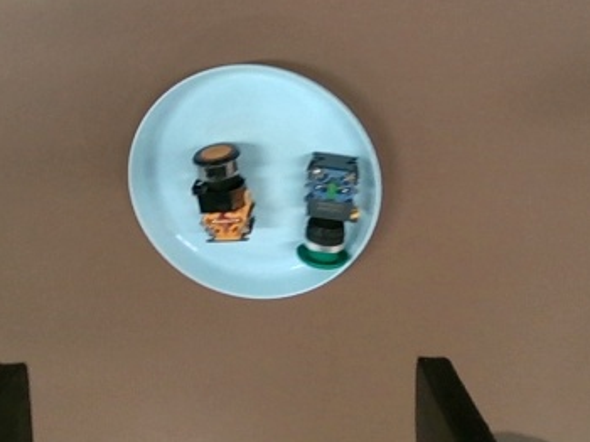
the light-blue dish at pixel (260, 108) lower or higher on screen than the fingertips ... Higher.
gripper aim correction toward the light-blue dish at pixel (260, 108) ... 0.4 centimeters to the right, 4.7 centimeters up.
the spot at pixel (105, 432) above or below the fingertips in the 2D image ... Below.
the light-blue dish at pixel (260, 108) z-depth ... 46.4 centimeters.
